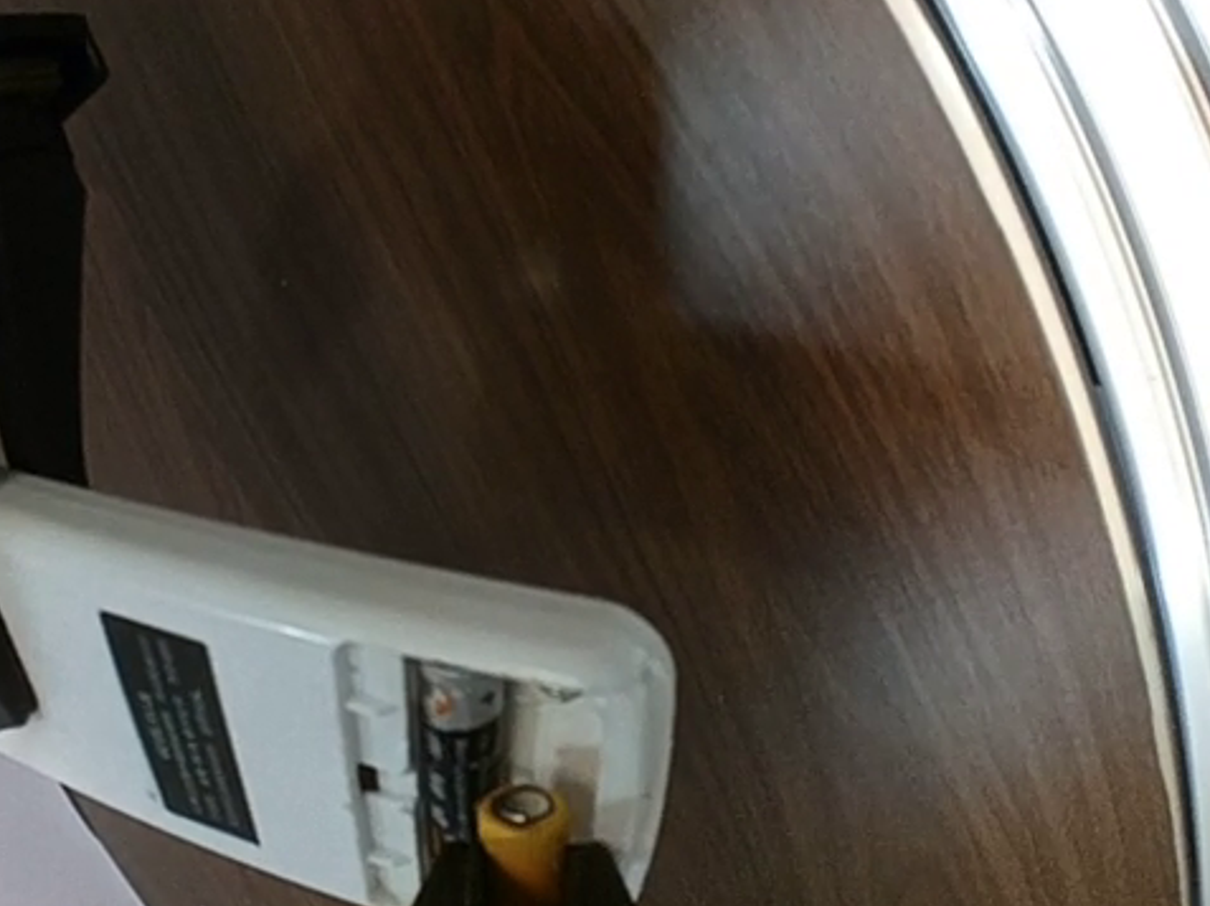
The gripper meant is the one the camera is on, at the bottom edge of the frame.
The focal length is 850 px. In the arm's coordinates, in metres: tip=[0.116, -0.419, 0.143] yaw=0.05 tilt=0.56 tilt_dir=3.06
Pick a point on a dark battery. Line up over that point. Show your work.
Dark battery: pixel (460, 701)
Going straight down, the gripper lands at: (812, 494)
Gap right in the image ≈ -0.007 m
Gap up in the image ≈ 0.025 m (measured in the arm's xy plane; from this camera angle, the point appears below the landing spot)
Image right, in the arm's axes = (cos(yaw), sin(yaw)) = (cos(0.05), sin(0.05)) = (0.999, 0.050)
Image up, in the arm's axes = (-sin(yaw), cos(yaw)) = (-0.050, 0.999)
Move = gap right × image right + gap up × image up = -0.007 × (0.999, 0.050) + 0.025 × (-0.050, 0.999) = (-0.008, 0.025) m
Goal = tip + move = (0.116, -0.419) + (-0.008, 0.025) = (0.108, -0.394) m
Distance to move = √((-0.008)² + 0.025²) = 0.026 m
Lined up before moving (within 0.02 m)? 0.026 ≥ 0.02, so no
